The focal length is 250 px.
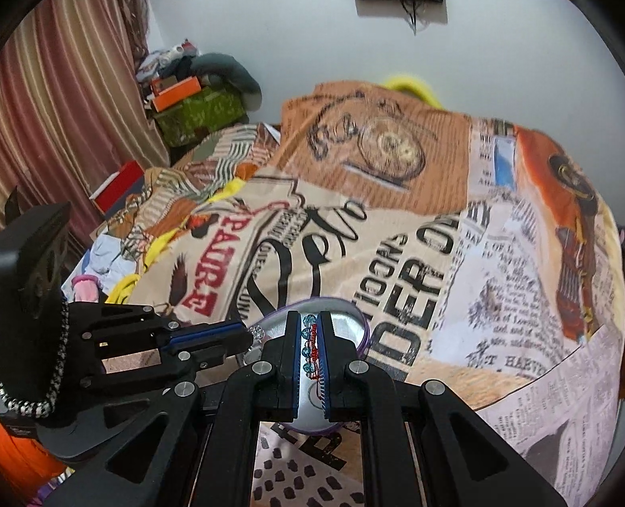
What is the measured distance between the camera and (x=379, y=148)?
1.295 feet

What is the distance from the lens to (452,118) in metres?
0.462

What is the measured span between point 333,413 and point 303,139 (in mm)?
431

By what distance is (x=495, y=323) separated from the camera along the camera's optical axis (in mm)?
160

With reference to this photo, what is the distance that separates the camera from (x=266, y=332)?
0.594 feet

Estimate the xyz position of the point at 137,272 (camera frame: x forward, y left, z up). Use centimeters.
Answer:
(51.7, 44.9, -4.6)

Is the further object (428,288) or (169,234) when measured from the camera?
(169,234)

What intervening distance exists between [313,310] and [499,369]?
0.511 ft

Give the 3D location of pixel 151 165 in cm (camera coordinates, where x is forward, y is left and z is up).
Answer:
(135.1, 109.6, 61.0)

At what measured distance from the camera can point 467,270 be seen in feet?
0.670

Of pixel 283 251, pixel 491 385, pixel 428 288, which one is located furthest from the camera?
pixel 283 251

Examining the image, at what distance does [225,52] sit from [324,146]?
1425 millimetres

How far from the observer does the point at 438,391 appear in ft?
0.203

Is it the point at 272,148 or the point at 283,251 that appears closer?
the point at 283,251

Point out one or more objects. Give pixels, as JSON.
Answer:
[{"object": "clear stone", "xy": [257, 333]}]

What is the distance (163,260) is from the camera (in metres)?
0.278

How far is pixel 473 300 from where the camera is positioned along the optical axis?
0.183m

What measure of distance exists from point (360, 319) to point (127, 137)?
1.772 metres
